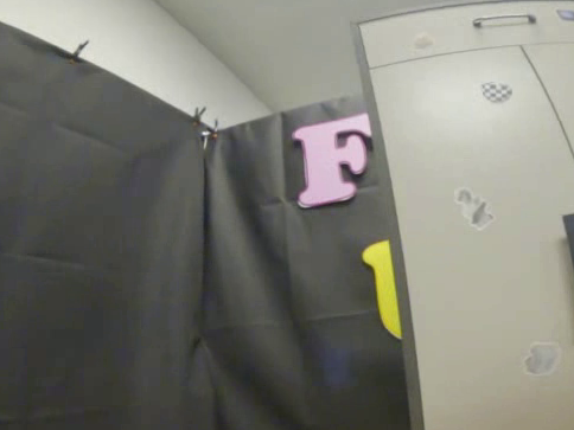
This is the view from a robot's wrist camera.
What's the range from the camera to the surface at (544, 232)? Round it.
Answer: Estimated at 41 cm.
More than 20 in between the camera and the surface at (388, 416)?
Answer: Yes.
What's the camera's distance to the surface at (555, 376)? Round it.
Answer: The surface at (555, 376) sits about 35 cm away.
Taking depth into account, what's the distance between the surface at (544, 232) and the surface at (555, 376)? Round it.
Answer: ~22 cm
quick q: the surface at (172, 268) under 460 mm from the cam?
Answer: No.
